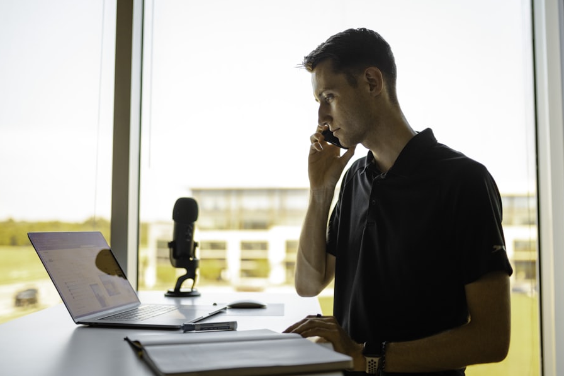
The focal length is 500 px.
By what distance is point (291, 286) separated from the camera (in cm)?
245

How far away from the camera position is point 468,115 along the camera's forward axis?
2.39 m

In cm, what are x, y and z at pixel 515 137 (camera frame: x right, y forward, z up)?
(113, 240, 24)

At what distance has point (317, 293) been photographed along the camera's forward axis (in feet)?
5.82

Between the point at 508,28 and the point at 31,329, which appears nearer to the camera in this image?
the point at 31,329

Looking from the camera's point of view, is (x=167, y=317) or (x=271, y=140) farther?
(x=271, y=140)

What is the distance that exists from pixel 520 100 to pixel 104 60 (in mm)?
1995

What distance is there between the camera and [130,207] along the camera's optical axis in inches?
89.9

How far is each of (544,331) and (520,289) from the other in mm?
216

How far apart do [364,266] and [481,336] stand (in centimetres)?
39

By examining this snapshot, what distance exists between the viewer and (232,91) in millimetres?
2465

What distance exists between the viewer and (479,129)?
2387mm

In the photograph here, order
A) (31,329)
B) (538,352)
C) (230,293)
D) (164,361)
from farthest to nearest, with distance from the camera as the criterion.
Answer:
(538,352)
(230,293)
(31,329)
(164,361)

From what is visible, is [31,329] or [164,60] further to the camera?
[164,60]

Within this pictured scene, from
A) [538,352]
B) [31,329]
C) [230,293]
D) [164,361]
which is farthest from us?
[538,352]

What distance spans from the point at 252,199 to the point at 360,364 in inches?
54.1

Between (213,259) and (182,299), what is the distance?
632 mm

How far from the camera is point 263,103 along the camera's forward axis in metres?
2.45

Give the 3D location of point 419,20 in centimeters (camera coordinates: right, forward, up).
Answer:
(67, 244, 82)

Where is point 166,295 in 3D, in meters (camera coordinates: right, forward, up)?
(-0.45, 1.92, -0.41)

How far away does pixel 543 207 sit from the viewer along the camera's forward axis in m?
2.35

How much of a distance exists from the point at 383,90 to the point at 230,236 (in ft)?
3.88

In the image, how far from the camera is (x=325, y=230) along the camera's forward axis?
1713mm
